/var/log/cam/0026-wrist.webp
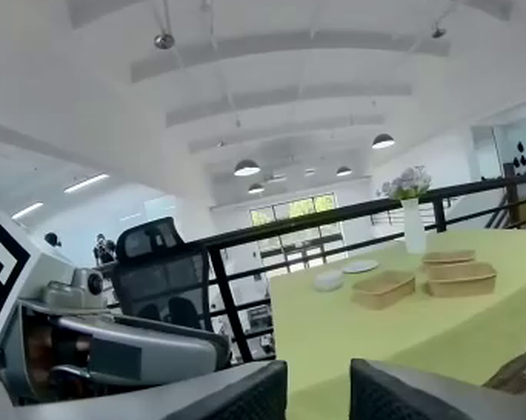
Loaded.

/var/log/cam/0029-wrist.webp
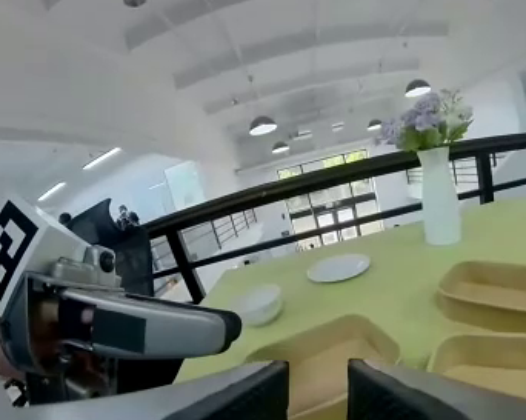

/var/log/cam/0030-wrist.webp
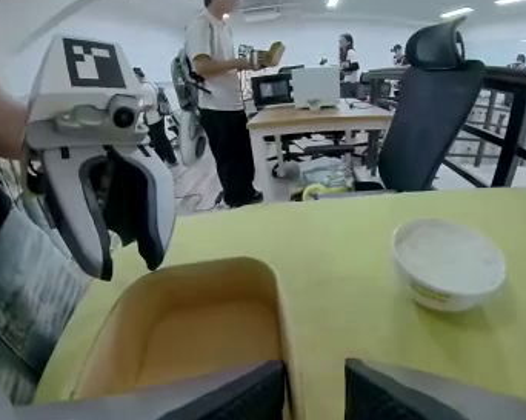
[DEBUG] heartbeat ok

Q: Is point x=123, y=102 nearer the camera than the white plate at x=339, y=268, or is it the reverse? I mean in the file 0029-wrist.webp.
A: The closer one is the white plate at x=339, y=268.
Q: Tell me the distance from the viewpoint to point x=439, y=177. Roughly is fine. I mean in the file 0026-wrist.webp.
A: 4.6 meters from the camera.
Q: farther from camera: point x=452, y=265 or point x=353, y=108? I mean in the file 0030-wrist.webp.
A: Point x=353, y=108 sits farther back.
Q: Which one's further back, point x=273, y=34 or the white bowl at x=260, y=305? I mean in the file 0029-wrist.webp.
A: Point x=273, y=34, I'd say.
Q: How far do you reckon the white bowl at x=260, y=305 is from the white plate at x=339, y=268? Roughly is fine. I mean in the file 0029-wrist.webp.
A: Roughly 0.2 meters.
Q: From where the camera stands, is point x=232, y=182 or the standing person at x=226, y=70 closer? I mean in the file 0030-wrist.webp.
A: I'd say the standing person at x=226, y=70.
